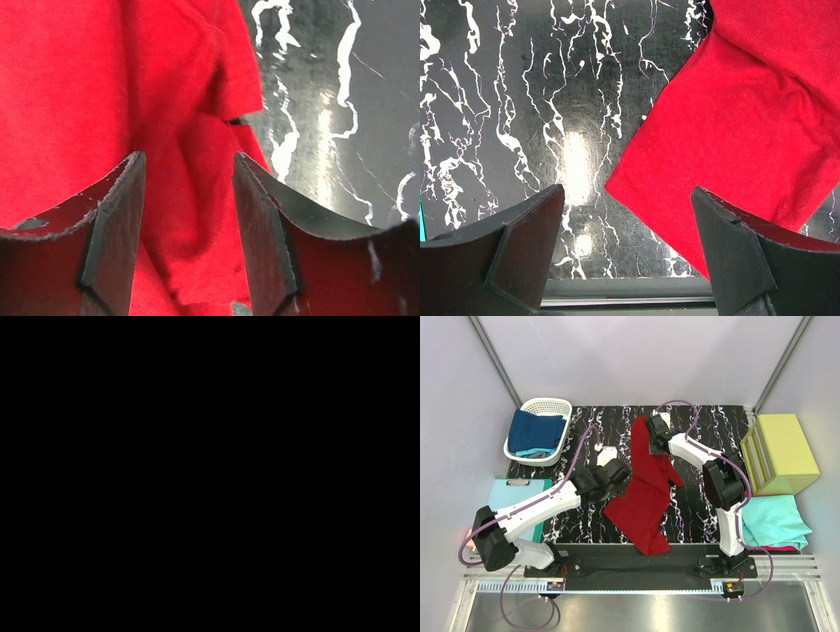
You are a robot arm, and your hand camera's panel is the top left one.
Given the gripper's current pointing direction, how far ahead of the fingertips is the dark red t-shirt at [40, 78], in metres?
Answer:
Around 0.039 m to go.
so is the dark red t-shirt at [40, 78] left of the tool tip or what
(Y/N)
Answer:
Y
